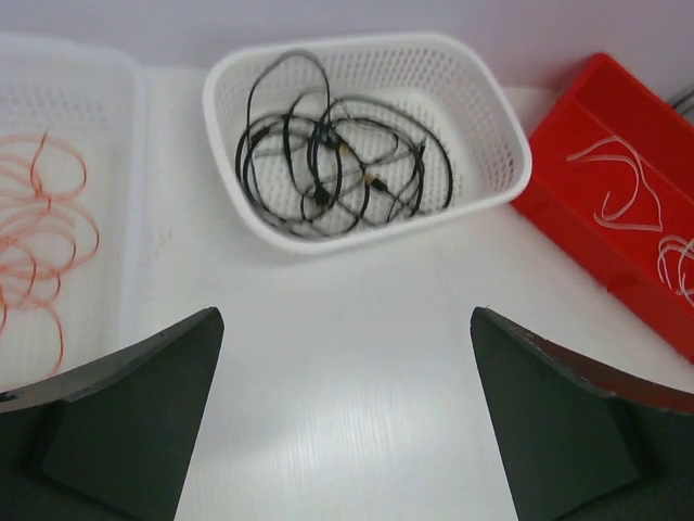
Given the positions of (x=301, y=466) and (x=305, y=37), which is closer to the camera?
(x=301, y=466)

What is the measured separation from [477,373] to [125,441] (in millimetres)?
455

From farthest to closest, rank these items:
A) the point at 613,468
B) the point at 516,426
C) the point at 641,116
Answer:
the point at 641,116 > the point at 516,426 > the point at 613,468

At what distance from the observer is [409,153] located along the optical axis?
56.0 cm

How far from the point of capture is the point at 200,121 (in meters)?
0.506

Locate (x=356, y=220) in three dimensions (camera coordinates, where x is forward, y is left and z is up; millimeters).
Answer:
(500, -8, 54)

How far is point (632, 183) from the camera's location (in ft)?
2.136

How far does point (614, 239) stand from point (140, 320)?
622 mm

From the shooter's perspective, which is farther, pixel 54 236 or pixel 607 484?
pixel 54 236

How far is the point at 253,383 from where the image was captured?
1.398 ft

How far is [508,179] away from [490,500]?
0.362 m

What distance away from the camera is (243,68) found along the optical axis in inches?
18.15

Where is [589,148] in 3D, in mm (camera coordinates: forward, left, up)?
(654, -372, 185)

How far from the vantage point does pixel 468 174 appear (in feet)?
1.884

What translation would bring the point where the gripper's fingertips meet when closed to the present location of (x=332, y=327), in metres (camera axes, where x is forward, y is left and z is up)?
(0.316, 0.017, -0.048)

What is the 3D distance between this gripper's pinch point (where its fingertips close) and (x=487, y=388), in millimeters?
52

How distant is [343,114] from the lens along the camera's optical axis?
1.825 ft

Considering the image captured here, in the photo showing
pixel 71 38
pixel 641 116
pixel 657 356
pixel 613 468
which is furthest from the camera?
pixel 641 116

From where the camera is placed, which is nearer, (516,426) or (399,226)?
(516,426)

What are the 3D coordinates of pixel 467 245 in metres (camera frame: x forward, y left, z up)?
(0.543, -0.151, 0.027)

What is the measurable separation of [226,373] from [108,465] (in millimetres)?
357

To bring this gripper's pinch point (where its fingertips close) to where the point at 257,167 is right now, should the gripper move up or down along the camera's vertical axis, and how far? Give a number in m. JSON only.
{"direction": "up", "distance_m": 0.134}

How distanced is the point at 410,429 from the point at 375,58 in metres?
0.439

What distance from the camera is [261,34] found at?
49.8 centimetres

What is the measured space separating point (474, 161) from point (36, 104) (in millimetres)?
505

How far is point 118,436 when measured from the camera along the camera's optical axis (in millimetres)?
84

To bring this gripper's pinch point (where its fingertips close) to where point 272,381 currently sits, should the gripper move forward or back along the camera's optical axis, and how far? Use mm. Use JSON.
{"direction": "forward", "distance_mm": 282}
